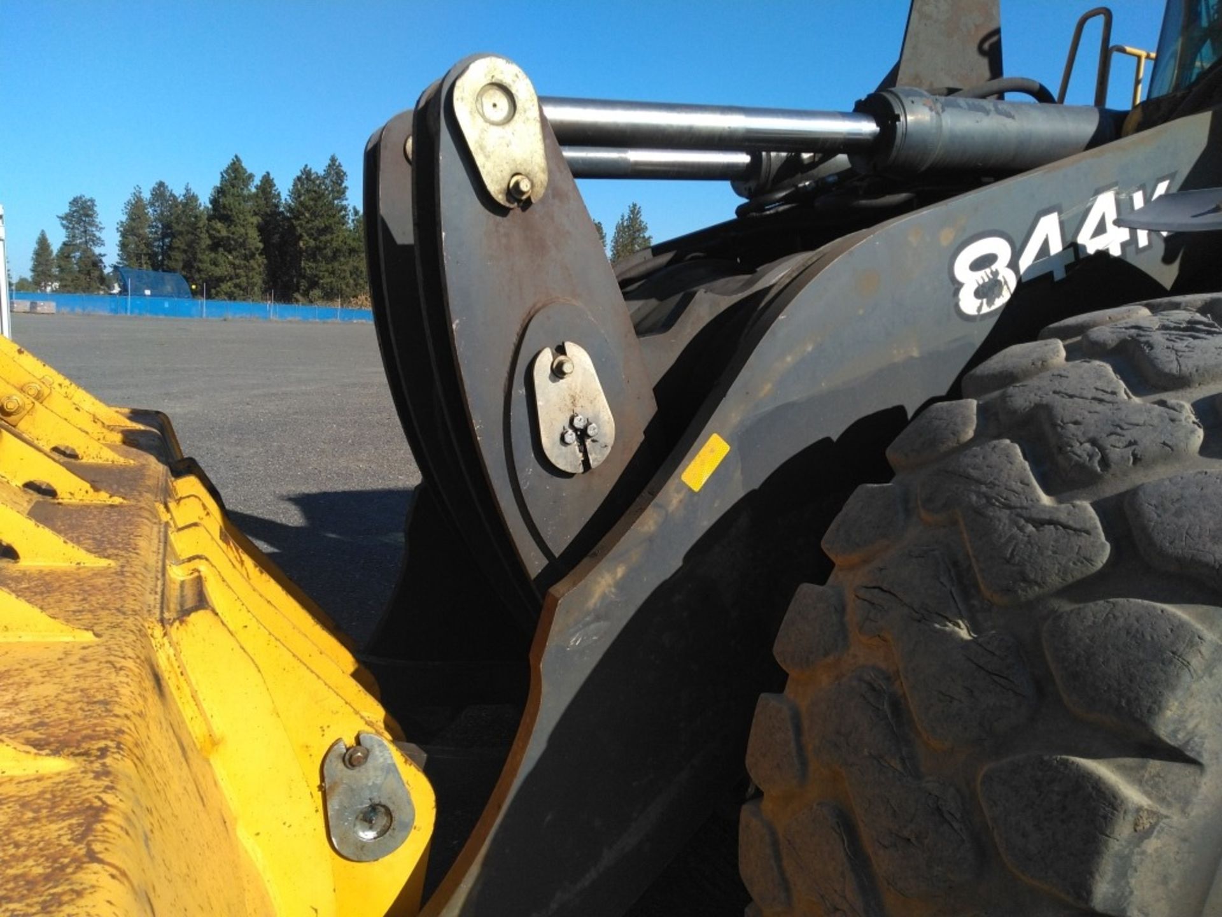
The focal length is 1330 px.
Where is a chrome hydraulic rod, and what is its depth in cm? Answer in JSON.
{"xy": [708, 127], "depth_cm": 357.9}
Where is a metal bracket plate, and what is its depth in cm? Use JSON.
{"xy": [503, 130], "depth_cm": 322.0}
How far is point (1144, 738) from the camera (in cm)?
281.3
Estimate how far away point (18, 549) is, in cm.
312.9
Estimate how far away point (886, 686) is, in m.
2.978
